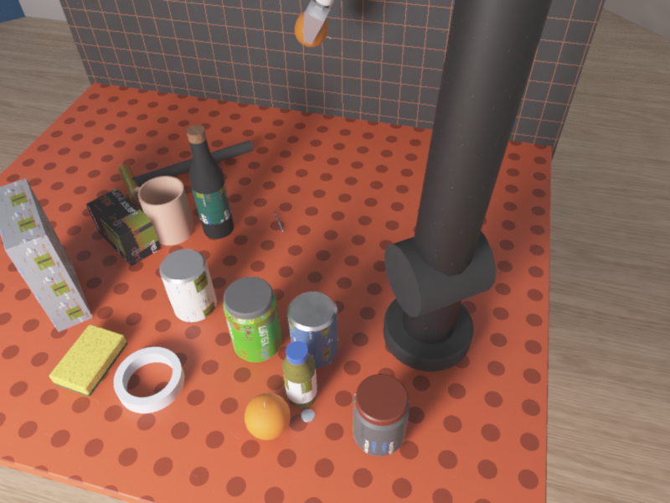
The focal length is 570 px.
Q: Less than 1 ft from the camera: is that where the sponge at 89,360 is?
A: No
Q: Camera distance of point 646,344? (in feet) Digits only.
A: 5.9
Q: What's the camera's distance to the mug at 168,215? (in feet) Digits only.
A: 3.4
